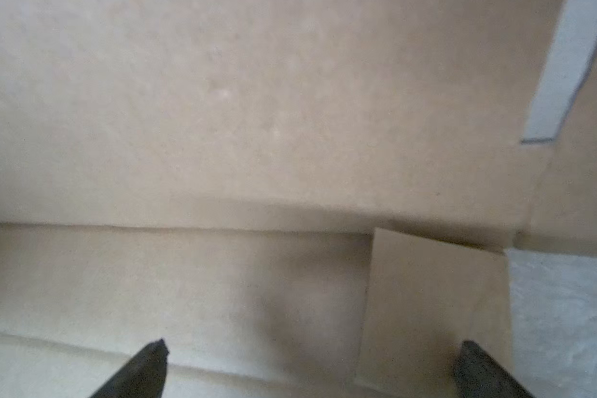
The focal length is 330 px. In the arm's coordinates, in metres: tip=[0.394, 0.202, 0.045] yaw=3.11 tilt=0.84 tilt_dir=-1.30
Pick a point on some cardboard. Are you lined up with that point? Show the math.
Cardboard: pixel (252, 301)
Spot straight below the gripper: (330, 351)
Offset right in the picture ≈ -0.033 m
Offset up in the picture ≈ 0.016 m
Picture right, in the arm's axes = (cos(yaw), sin(yaw)) = (cos(3.11), sin(3.11)) = (-1.000, 0.032)
Picture up, in the arm's axes = (-sin(yaw), cos(yaw)) = (-0.032, -1.000)
Move = offset right * picture right + offset up * picture up = -0.033 * (-1.000, 0.032) + 0.016 * (-0.032, -1.000) = (0.032, -0.017) m
Target = tip + move = (0.394, 0.202) + (0.032, -0.017) = (0.426, 0.185) m
Length of the move = sqrt(0.032^2 + (-0.017)^2) = 0.036 m
Lined up (within 0.02 m)? 0.036 >= 0.02, so no
